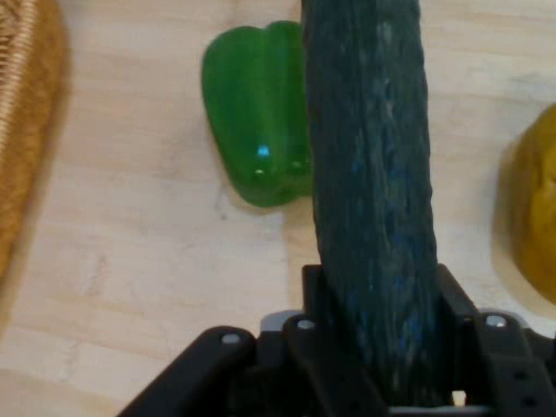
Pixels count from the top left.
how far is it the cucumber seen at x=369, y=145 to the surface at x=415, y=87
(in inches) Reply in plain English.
Taking depth into account, the cucumber seen at x=369, y=145 and the surface at x=415, y=87 are 0.7 in apart.

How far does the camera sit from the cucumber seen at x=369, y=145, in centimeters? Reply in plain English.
From the viewpoint of this photo, the cucumber seen at x=369, y=145 is 14.9 cm away.

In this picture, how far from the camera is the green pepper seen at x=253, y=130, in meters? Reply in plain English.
The green pepper seen at x=253, y=130 has a depth from the camera of 0.301 m.

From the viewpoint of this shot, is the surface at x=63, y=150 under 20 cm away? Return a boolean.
false

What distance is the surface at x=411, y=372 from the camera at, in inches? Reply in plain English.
From the viewpoint of this photo, the surface at x=411, y=372 is 5.6 in away.

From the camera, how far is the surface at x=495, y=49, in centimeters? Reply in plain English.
Relative to the camera, the surface at x=495, y=49 sits at a depth of 35.1 cm.

